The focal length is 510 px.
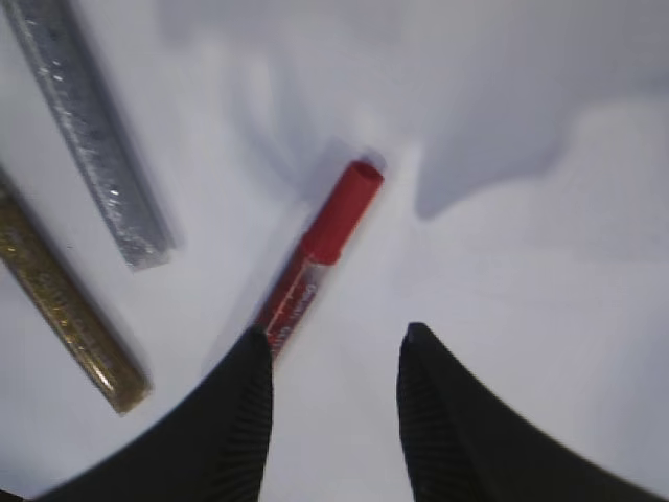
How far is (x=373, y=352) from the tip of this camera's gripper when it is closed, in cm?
7.0

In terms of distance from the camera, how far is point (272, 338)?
177mm

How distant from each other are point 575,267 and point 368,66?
0.280ft

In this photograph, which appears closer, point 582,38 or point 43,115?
point 582,38

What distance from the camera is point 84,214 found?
187 mm

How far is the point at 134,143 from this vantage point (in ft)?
0.55

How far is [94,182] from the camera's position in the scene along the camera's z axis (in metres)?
0.16

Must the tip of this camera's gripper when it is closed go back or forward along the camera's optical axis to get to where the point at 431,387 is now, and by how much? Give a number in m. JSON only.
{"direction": "back", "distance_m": 0.033}

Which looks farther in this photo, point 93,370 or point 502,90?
point 93,370

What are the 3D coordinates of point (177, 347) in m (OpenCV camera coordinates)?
(-0.064, 0.047, 0.207)

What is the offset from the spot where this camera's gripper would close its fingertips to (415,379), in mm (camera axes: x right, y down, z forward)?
(16, 3, -23)

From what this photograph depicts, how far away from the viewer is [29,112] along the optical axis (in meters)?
0.17

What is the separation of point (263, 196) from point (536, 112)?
8.5 centimetres

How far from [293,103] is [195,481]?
11.2cm

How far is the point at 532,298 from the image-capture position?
0.535ft

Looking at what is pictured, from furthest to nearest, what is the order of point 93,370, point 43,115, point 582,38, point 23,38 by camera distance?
point 93,370, point 43,115, point 23,38, point 582,38

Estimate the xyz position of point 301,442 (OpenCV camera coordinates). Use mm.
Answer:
(-15, 90, 218)

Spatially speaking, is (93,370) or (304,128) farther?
(93,370)

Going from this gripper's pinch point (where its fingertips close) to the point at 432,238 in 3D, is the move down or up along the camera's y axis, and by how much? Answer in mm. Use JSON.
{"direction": "up", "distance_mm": 23}

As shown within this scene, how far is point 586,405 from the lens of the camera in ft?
0.58

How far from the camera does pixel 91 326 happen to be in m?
0.20

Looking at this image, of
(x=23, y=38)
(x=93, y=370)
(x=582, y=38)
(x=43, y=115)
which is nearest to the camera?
(x=582, y=38)

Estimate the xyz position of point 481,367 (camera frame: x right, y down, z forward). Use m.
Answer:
(0.050, 0.047, 0.179)

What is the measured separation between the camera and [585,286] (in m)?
0.16

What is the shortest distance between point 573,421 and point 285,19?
163 mm

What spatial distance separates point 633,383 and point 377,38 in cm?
13.7

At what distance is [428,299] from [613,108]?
0.08m
